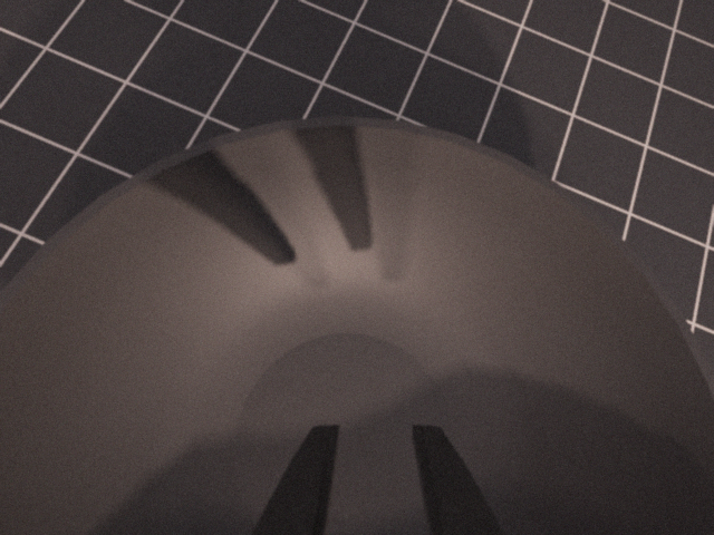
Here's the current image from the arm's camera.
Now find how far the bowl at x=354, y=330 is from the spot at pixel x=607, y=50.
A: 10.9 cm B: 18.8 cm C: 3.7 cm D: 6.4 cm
B
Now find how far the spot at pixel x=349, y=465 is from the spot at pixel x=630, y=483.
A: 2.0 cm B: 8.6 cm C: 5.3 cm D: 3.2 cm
B
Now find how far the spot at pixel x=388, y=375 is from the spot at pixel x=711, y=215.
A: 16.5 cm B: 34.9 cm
A
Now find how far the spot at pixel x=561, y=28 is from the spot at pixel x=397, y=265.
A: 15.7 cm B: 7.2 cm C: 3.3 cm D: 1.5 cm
A
